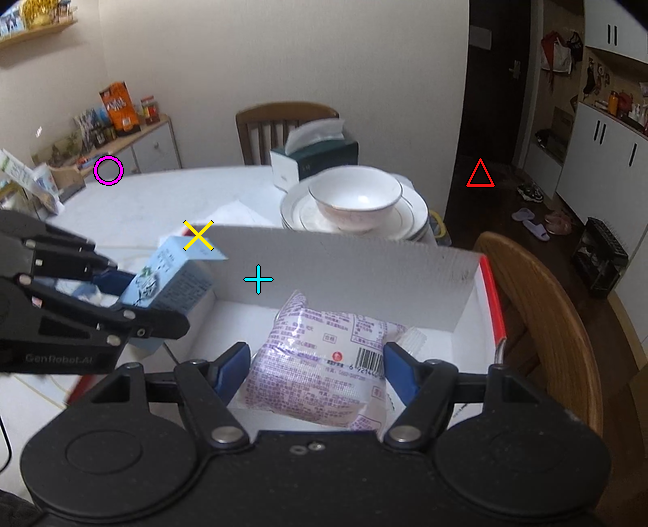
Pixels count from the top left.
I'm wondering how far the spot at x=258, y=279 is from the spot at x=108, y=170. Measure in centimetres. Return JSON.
{"result_cm": 96.8}
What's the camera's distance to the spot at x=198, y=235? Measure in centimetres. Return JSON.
{"result_cm": 28.5}
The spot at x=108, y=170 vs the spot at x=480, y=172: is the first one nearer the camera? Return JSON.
{"result": true}
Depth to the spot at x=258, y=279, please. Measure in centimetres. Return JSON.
{"result_cm": 31.0}
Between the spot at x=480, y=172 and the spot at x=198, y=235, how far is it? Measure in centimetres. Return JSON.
{"result_cm": 270.3}
